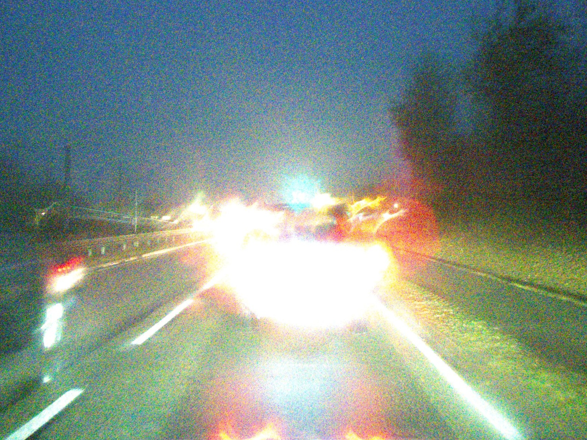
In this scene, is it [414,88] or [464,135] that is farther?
[414,88]

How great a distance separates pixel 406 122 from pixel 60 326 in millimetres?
30234

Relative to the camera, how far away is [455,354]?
711cm

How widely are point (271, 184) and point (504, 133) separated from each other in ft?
65.8

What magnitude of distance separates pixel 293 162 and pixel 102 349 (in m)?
3.14

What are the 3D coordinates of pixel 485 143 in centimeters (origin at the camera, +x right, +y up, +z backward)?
(935, 357, -2880)

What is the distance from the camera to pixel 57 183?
28297 mm

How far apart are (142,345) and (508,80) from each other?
59.2 feet

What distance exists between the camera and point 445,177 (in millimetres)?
32386

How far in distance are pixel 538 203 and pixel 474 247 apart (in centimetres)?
397

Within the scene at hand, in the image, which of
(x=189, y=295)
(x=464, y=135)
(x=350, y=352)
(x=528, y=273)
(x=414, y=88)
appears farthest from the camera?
(x=414, y=88)

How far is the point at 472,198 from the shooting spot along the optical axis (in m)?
28.8

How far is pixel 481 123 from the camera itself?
1111 inches

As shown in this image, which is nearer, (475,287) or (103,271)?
(475,287)

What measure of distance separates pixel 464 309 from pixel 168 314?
4.70 metres

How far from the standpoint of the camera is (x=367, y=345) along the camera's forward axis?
7270 mm

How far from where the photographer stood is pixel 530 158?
21.6m

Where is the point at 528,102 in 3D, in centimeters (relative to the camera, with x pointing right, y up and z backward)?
(886, 421, -2217)

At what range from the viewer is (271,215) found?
727 centimetres

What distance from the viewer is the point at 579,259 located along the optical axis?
15.6m

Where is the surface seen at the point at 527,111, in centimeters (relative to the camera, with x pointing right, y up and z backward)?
(922, 408, -2318)

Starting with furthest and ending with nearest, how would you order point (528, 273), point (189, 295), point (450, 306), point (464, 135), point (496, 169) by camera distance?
point (464, 135) > point (496, 169) > point (528, 273) > point (189, 295) > point (450, 306)

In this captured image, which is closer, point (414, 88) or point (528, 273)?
point (528, 273)
